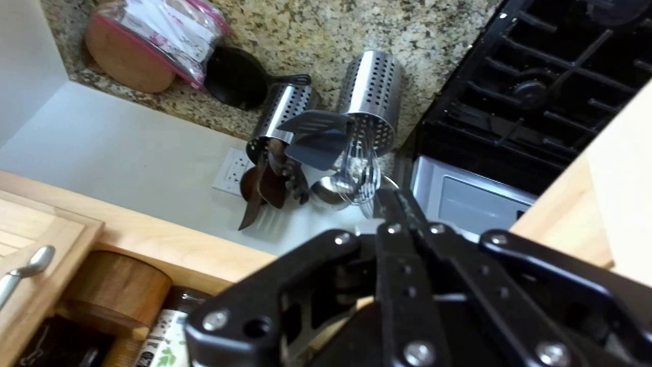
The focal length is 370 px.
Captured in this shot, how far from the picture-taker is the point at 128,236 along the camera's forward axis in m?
0.38

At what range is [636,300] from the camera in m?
0.09

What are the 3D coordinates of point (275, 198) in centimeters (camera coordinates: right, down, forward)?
(-9.5, 2.6, 67.5)

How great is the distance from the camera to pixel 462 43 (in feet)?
2.23

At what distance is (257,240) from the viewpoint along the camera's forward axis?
74.8cm

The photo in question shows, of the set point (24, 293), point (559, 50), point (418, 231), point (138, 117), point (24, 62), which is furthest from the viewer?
point (138, 117)

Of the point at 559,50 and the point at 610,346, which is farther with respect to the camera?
the point at 559,50

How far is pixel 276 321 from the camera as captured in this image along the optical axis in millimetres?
88

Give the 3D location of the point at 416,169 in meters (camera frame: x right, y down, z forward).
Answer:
(0.177, -0.030, 0.750)

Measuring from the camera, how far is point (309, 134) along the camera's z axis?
621mm

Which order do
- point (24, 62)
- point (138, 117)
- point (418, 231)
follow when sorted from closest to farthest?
point (418, 231), point (24, 62), point (138, 117)

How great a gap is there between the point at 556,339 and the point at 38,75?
3.085ft

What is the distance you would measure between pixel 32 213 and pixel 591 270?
424 mm

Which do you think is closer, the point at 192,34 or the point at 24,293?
the point at 24,293

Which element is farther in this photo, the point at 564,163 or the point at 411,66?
the point at 564,163

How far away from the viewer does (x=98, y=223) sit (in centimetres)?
36.1

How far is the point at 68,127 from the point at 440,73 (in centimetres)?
76.4

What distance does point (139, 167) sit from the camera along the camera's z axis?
0.77 meters

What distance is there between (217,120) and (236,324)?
0.83m

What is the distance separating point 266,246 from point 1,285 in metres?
0.47

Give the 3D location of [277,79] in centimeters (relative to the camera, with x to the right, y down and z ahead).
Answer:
(-11.2, -23.0, 82.1)

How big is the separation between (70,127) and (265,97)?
40.5cm

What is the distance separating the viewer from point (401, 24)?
0.68 m
